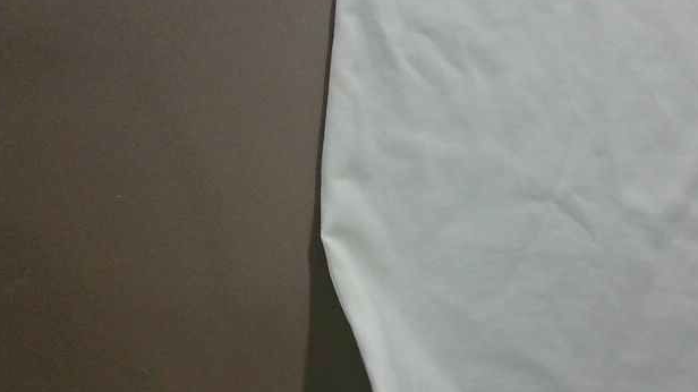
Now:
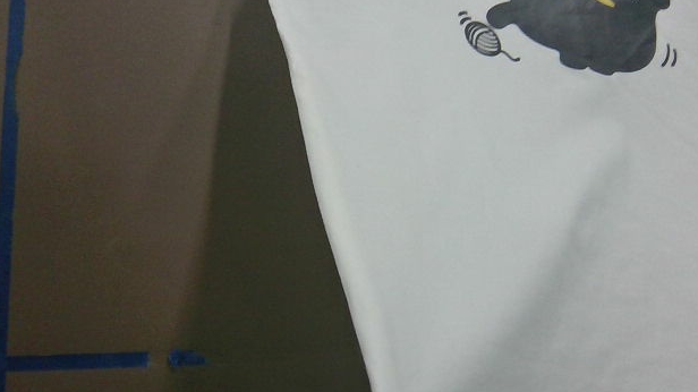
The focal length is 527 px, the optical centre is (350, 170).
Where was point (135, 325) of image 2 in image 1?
out of view
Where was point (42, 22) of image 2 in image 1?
out of view
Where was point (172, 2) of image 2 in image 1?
out of view
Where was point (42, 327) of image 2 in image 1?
out of view
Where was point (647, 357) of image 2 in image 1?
out of view
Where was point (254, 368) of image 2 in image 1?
out of view
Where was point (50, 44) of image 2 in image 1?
out of view
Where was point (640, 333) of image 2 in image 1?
out of view
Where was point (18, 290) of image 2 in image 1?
out of view
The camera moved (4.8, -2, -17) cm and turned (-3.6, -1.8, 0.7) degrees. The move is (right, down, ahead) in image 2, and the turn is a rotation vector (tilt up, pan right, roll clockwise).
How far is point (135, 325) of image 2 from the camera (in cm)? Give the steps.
Same point in image 1: out of view, so can't triangulate
Depth by eye ≈ 34.6 cm
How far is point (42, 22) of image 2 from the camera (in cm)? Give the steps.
Same point in image 1: out of view, so can't triangulate
Depth by eye ≈ 35.6 cm
